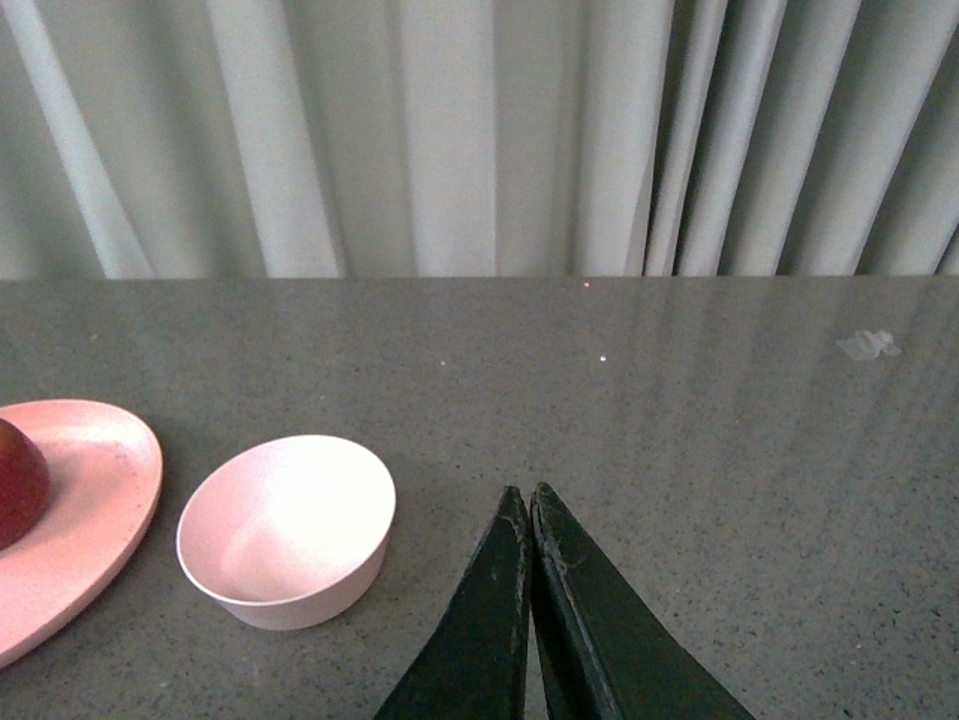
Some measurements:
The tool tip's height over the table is 22 centimeters.
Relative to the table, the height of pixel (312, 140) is 16 centimeters.
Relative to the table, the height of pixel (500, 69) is 22 centimeters.
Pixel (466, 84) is 21 centimeters above the table.
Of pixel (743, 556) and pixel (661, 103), pixel (661, 103) is higher.
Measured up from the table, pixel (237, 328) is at 0 centimeters.
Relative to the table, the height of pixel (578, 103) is 19 centimeters.
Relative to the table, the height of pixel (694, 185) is 11 centimeters.
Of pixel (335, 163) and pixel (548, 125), pixel (548, 125) is higher.
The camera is 29 centimeters above the table.
